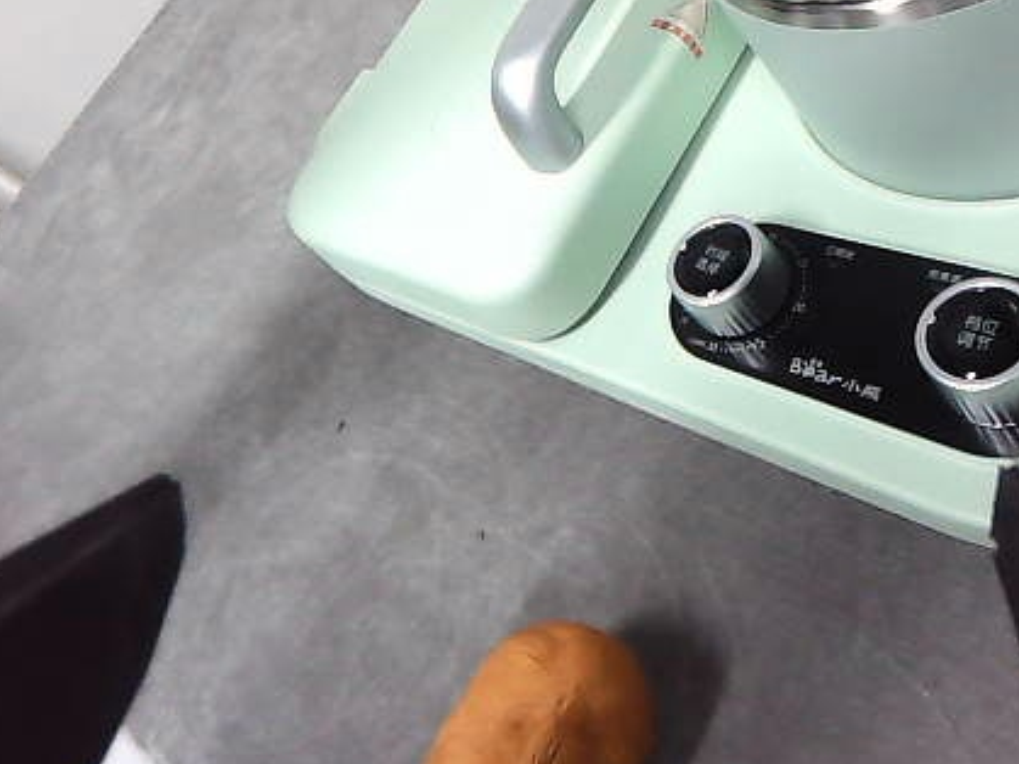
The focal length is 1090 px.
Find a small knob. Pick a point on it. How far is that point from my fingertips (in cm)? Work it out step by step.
Where the fingertips would meet: pixel (594, 508), depth: about 12.3 cm
Small knob: pixel (730, 278), depth: about 32.3 cm
Forward = object depth - fingertip depth = 32.3 - 12.3 = 20.0 cm
Right of the fingertips: about 4.2 cm
Down from the fingertips: about -2.0 cm
Distance = sqrt(forward^2 + right^2 + down^2) = sqrt(20.0^2 + 4.2^2 + (-2.0)^2) = 20.5 cm
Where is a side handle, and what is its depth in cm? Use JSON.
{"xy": [536, 125], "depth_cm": 35.8}
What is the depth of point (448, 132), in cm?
41.8
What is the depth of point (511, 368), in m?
0.457
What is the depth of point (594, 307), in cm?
37.2
